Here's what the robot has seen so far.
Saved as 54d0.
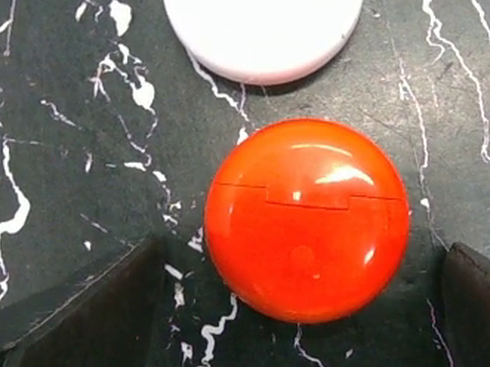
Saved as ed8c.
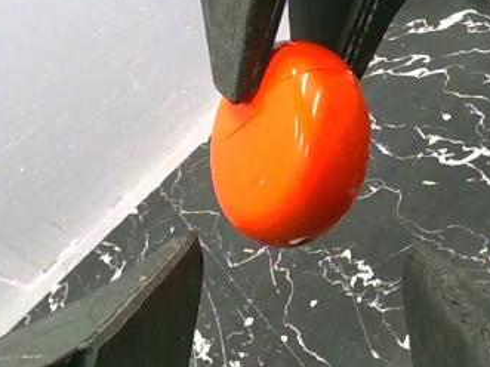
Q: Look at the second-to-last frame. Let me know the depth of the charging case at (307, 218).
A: Maybe 13 cm.
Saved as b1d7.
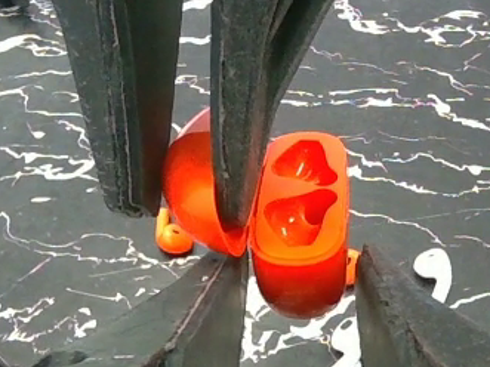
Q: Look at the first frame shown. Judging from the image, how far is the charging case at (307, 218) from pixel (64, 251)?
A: Approximately 7 cm.
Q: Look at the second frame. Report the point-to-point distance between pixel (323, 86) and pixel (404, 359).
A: They're about 20 cm apart.
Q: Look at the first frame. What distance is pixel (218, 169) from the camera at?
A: Somewhere near 14 cm.
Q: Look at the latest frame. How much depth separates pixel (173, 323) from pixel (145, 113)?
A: I'd say 2 cm.
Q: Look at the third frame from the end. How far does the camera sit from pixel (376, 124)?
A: 15 cm or so.
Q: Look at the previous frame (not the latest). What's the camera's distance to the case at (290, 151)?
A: It's 12 cm away.
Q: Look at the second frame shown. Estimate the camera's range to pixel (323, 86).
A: Pixel (323, 86) sits about 12 cm away.
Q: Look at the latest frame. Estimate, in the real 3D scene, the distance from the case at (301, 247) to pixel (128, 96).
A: 5 cm or so.
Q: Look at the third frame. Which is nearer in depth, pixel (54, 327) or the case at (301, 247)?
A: That would be the case at (301, 247).
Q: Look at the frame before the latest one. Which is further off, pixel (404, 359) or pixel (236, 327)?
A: pixel (236, 327)
